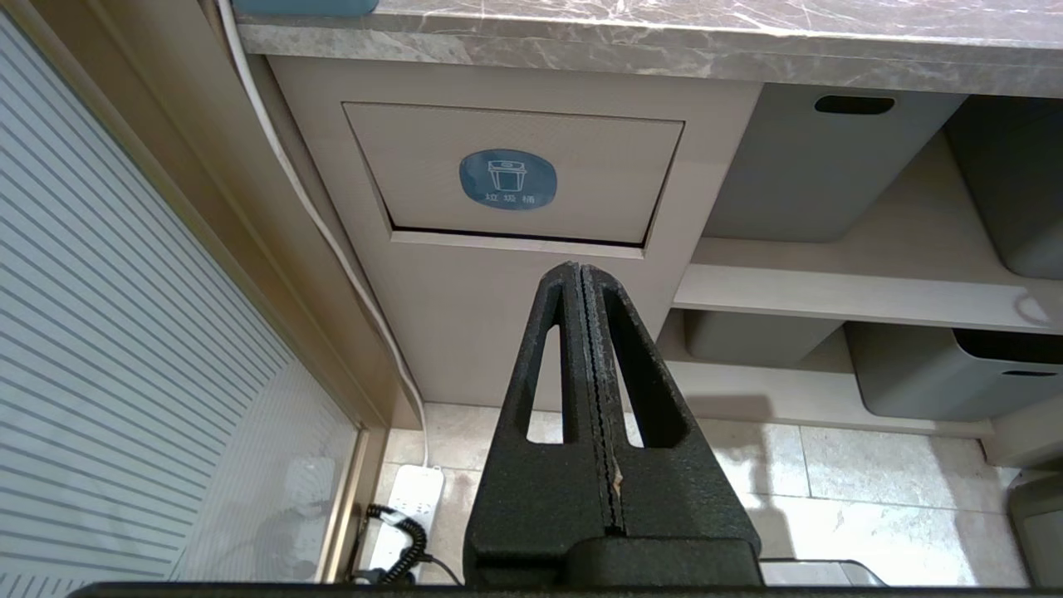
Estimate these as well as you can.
To pick up the round blue sticker, how wide is it across? Reply in plain English.
Answer:
The round blue sticker is approximately 0.100 m in width.
Which one is less deep in the scene, the built-in trash bin at column 947, row 374 or the power strip? Reply in plain English.
Answer:
In the depth comparison of the built-in trash bin at column 947, row 374 and the power strip, the closer one is the built-in trash bin.
Distance of the round blue sticker at column 507, row 177 relative to the built-in trash bin at column 947, row 374? Reply in plain English.
Answer:
Going straight from the built-in trash bin at column 947, row 374 to the round blue sticker at column 507, row 177 covers 0.807 m.
